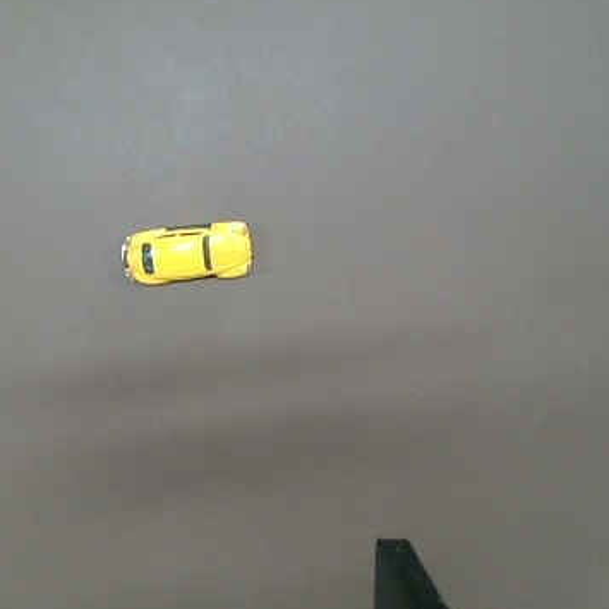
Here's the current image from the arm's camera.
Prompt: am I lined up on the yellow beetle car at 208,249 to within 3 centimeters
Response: No

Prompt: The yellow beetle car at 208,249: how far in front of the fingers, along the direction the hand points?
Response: 400 millimeters

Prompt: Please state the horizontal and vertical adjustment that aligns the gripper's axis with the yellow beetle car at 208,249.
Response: 3 millimeters left, then 69 millimeters up

